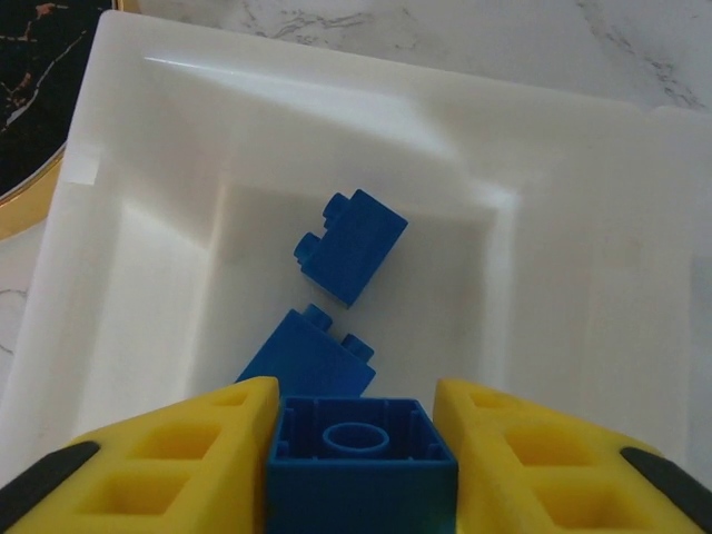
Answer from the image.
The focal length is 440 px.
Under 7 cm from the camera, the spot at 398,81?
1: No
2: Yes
1: No
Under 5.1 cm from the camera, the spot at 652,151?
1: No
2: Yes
1: No
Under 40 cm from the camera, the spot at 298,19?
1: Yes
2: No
1: Yes
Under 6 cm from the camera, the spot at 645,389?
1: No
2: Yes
1: No
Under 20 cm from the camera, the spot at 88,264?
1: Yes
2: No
1: Yes
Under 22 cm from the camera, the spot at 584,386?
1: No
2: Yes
2: Yes
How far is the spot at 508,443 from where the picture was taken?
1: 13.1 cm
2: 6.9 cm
2: 6.9 cm
